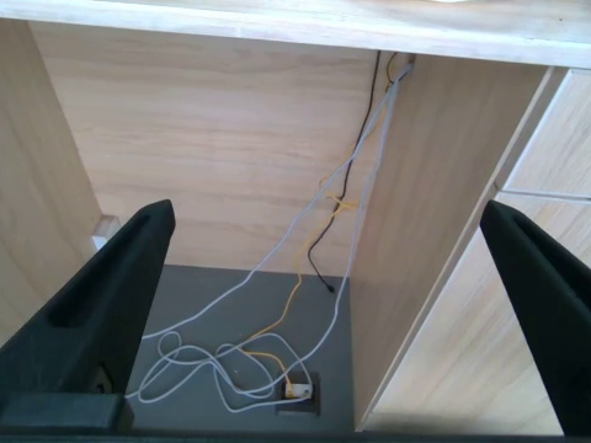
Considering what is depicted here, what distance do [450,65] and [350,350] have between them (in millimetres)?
827

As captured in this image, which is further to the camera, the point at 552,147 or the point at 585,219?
the point at 585,219

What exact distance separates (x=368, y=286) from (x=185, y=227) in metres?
0.56

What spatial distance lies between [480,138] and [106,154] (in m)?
0.91

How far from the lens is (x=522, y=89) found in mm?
371

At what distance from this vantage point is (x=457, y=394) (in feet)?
2.50

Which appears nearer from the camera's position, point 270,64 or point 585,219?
point 585,219

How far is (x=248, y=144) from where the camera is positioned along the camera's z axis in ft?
3.28

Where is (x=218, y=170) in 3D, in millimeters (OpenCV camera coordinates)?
(-194, -129, 1064)

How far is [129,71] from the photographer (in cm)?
89.2

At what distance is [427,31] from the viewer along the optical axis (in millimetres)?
293

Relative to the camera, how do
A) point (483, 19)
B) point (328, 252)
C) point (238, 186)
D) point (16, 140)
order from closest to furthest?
1. point (483, 19)
2. point (16, 140)
3. point (238, 186)
4. point (328, 252)

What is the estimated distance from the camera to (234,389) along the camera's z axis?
109.1 cm

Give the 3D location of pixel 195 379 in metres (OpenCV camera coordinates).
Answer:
(-0.266, 0.423, 1.109)

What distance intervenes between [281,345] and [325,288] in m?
0.23

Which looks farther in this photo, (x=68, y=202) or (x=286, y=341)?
(x=286, y=341)

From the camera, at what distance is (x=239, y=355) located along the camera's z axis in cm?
115.1

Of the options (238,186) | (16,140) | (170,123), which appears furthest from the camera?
(238,186)

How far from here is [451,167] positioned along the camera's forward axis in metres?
0.54

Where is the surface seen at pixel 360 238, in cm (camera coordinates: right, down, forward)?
(18.6, 4.8, 118.2)

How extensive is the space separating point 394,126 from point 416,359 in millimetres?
464

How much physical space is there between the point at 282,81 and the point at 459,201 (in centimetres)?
51.9

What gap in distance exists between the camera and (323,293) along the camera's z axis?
1278mm
